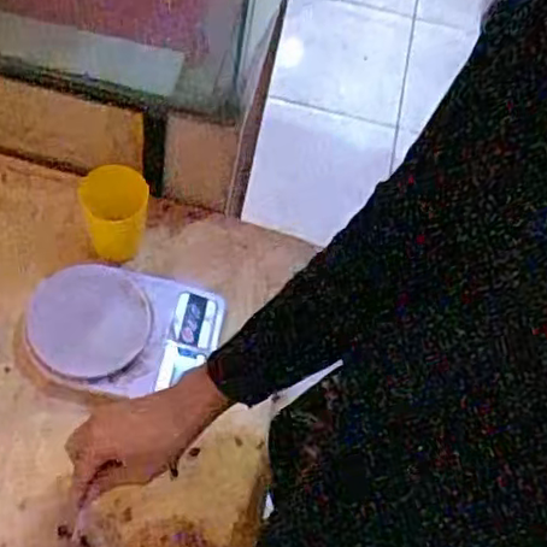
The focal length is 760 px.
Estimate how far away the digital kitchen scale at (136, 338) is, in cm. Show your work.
Edges: (25, 306), (215, 350)
Actual span ≈ 20.1 cm
Apparent span = sqrt((215 - 25)^2 + (350 - 306)^2) = 195 px
Depth = focal length * actual span / apparent span = 760 * 20.1 / 195 = 78.3 cm
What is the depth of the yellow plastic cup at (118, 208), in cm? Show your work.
Edges: (113, 164), (113, 263)
Actual span ≈ 10.7 cm
Apparent span = 263 - 164 = 99 px
Depth = focal length * actual span / apparent span = 760 * 10.7 / 99 = 82.1 cm
